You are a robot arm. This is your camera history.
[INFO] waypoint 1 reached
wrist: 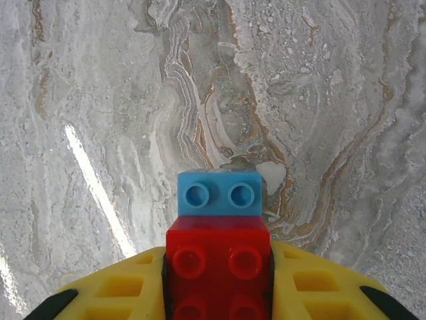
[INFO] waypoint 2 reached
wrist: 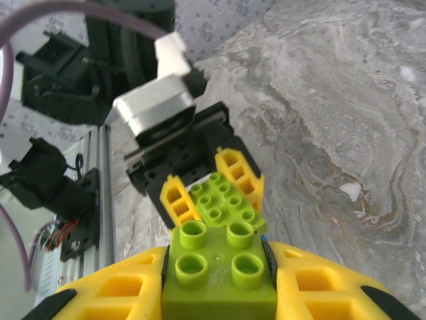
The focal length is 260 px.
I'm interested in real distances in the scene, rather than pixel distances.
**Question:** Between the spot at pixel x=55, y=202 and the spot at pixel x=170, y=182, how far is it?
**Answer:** Best guess: 323 mm.

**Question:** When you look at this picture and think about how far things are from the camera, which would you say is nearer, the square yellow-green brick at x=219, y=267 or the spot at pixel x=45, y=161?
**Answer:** The square yellow-green brick at x=219, y=267 is nearer the lens.

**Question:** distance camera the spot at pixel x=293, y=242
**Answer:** Around 256 mm.

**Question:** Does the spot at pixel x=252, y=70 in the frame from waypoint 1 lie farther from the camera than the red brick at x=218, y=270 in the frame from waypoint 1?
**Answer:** yes

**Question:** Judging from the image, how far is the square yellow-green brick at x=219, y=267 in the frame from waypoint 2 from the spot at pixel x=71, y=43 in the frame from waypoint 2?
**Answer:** Close to 262 mm.

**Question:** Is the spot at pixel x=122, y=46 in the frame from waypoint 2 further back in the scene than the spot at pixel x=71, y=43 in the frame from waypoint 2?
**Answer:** no

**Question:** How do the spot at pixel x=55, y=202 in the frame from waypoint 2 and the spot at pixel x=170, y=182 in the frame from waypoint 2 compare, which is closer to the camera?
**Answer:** It's the spot at pixel x=170, y=182 in the frame from waypoint 2.

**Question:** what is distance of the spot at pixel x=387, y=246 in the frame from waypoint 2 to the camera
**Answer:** 216 mm or so.

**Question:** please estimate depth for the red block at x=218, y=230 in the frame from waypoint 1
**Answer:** The red block at x=218, y=230 in the frame from waypoint 1 sits about 78 mm away.

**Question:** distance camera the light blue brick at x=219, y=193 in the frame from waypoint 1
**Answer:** The depth is 91 mm.

